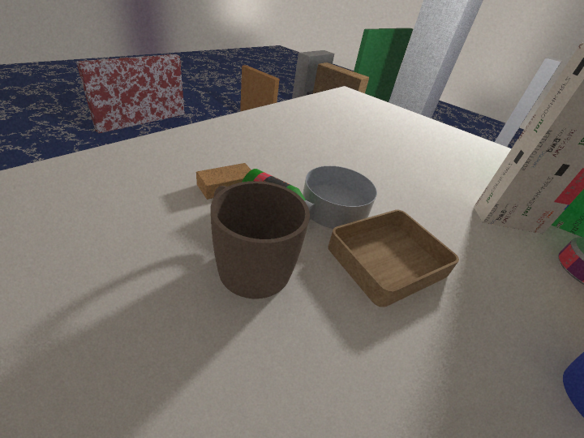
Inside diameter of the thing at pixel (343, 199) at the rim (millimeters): 105
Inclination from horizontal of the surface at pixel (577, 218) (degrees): 90
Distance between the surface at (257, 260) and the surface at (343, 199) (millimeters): 242
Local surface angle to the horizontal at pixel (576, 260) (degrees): 89
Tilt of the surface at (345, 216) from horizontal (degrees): 89
